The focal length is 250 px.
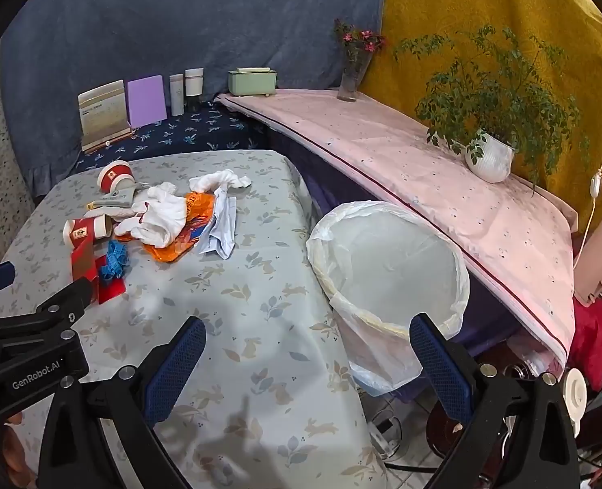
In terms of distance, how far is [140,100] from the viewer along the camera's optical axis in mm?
758

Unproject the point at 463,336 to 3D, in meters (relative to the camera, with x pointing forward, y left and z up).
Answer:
(0.561, -0.450, -0.254)

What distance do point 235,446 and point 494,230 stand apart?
54.0 centimetres

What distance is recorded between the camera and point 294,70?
1036 millimetres

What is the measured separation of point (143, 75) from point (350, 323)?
118.0 cm

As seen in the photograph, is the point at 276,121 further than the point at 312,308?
Yes

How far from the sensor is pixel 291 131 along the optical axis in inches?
24.47

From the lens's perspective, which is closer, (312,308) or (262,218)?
(312,308)

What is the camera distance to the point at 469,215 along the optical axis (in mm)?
414

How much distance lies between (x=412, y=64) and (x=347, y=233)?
37.91 inches

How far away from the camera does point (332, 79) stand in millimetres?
1156

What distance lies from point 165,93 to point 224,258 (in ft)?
3.199

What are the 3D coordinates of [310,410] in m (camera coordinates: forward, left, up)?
(0.193, -0.007, -0.151)

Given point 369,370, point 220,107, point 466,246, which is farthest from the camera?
point 220,107

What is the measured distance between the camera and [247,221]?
375 mm

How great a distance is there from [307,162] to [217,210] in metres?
0.578

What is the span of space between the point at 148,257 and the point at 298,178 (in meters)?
0.446

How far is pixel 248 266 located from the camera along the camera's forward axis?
313 millimetres

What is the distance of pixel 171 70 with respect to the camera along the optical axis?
2.561 feet

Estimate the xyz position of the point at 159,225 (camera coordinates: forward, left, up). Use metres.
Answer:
(0.283, 0.180, 0.025)

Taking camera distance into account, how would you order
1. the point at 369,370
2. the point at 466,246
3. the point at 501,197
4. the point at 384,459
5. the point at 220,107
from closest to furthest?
1. the point at 369,370
2. the point at 466,246
3. the point at 501,197
4. the point at 384,459
5. the point at 220,107

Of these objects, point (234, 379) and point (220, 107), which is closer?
point (234, 379)

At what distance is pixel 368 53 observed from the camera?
89.7cm
